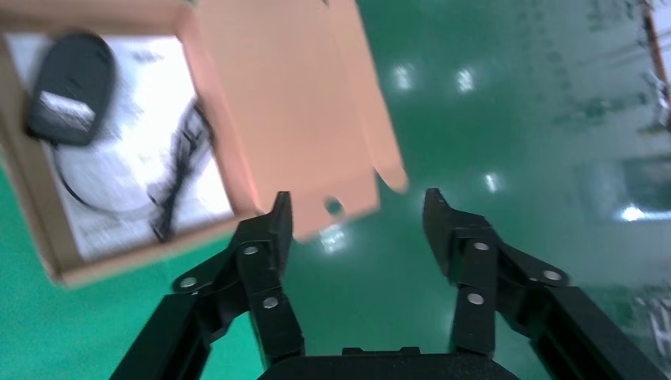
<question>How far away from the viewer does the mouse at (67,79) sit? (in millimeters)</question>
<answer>297 mm</answer>
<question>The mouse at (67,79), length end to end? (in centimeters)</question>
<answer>10.6 cm</answer>
